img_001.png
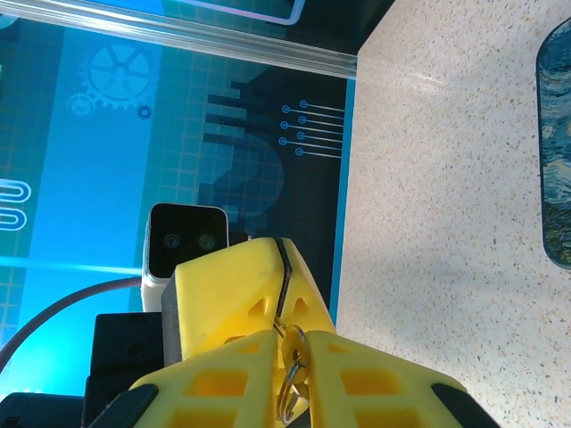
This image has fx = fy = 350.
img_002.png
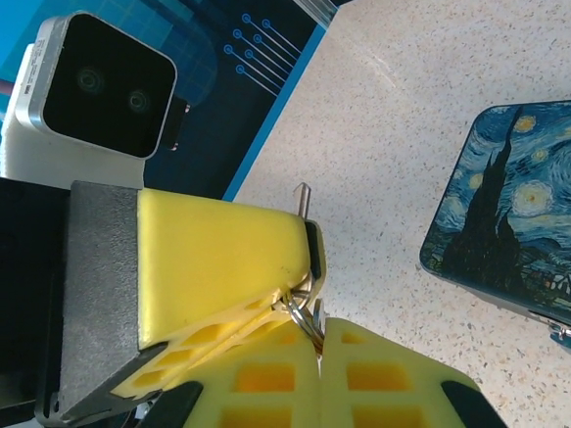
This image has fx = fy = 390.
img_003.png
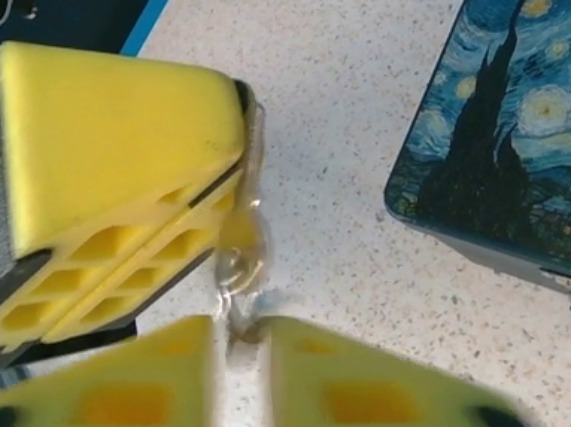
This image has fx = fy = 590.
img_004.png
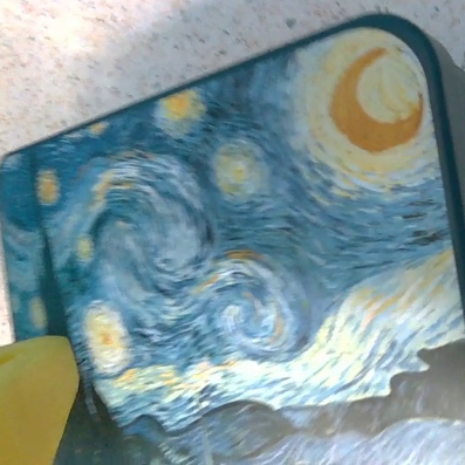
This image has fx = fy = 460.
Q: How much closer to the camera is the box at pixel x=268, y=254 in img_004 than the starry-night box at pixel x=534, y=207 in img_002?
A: 11.3 cm
